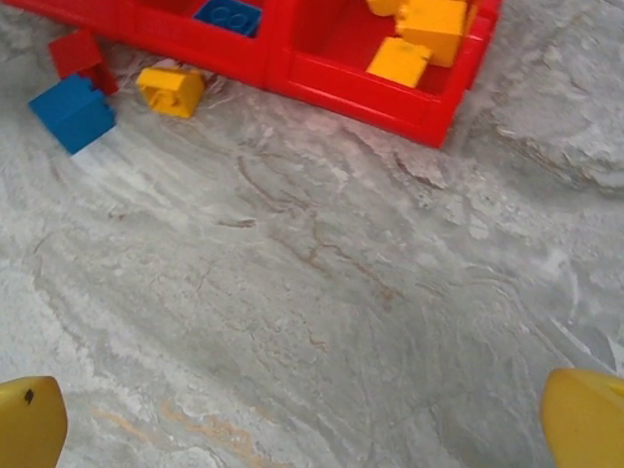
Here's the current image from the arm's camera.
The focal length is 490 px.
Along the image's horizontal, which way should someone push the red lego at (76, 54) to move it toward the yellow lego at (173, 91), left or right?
Right
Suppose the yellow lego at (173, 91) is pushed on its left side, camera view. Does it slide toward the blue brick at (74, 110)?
No
